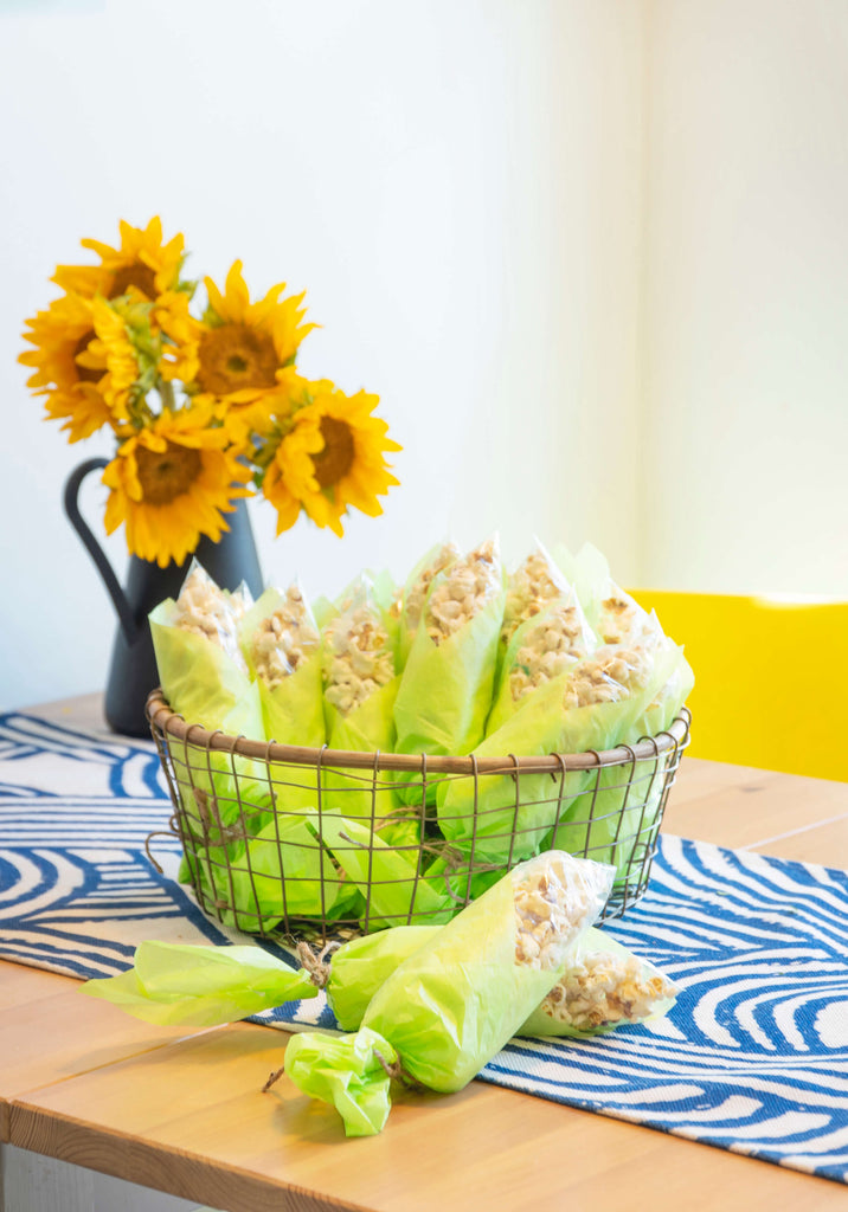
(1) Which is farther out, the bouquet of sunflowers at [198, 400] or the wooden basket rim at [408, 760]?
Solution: The bouquet of sunflowers
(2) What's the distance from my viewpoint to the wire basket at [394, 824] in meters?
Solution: 1.32 m
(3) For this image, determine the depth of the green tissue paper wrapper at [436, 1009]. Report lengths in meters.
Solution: 1.11 m
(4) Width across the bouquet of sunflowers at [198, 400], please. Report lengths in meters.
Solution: 0.34 m
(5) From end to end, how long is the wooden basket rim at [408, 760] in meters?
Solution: 0.33 m
